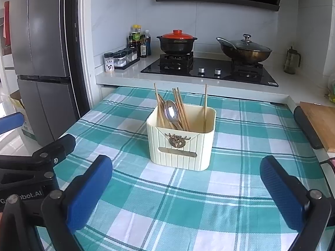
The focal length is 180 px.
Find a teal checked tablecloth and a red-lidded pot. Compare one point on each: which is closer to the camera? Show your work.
Teal checked tablecloth: at (188, 216), depth: about 32.7 cm
Red-lidded pot: at (177, 43), depth: about 101.1 cm
Compare the depths: 32.7 < 101.1
Closer: teal checked tablecloth
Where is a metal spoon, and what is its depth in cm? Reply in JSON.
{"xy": [170, 112], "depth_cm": 48.1}
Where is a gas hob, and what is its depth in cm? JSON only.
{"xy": [212, 70], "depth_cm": 103.5}
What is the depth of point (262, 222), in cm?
29.9
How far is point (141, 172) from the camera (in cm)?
43.1
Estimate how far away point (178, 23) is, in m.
1.276
